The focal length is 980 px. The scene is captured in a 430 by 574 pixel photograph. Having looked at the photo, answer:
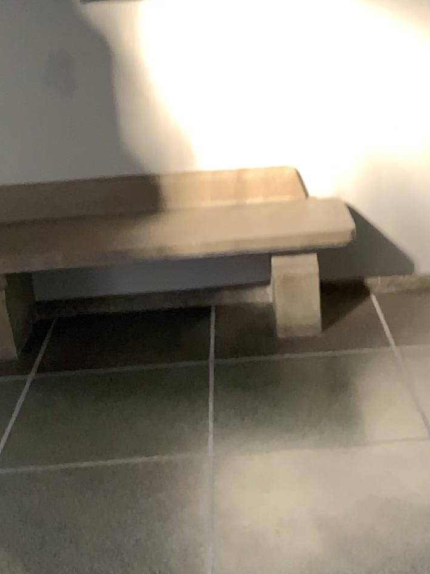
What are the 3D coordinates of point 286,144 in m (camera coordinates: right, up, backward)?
(0.30, 0.60, -4.10)

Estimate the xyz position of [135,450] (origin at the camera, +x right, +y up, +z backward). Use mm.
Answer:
(-250, -511, -3163)

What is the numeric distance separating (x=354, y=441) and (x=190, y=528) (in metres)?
0.64

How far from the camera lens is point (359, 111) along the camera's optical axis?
405 cm

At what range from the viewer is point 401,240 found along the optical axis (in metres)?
4.25

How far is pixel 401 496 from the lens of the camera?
2784 mm

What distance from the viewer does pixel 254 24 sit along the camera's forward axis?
12.9 ft

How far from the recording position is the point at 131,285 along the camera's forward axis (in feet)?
13.0

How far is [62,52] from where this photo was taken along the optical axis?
3.98 m

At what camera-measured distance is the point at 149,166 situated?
4.14 metres

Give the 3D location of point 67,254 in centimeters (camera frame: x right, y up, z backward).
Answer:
(-57, 13, -377)

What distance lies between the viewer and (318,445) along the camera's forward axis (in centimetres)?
308

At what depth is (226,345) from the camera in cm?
383
